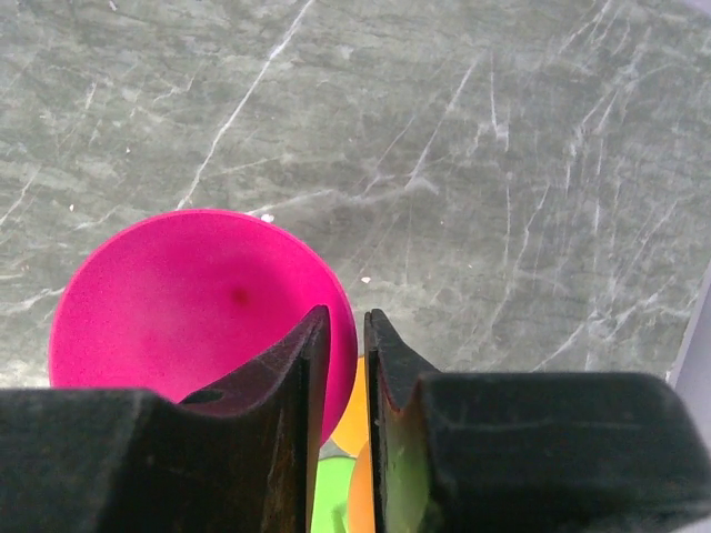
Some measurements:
Prompt: Range to the spot at x=512, y=301?
Response: Roughly 318 mm

Prompt: Range to the spot at x=10, y=242?
Response: Roughly 256 mm

Prompt: Range to the spot at x=210, y=268?
Response: Roughly 173 mm

Prompt: Range to the spot at x=506, y=279?
Response: Roughly 315 mm

Prompt: Range to the spot at x=430, y=358?
Response: Roughly 310 mm

Prompt: Range to the spot at x=77, y=255?
Response: Roughly 263 mm

Prompt: Camera-to-spot at x=159, y=101 range?
Response: Roughly 264 mm

Prompt: How much distance lies between the spot at x=430, y=358 and the spot at x=506, y=279, point to point?
Response: Roughly 79 mm

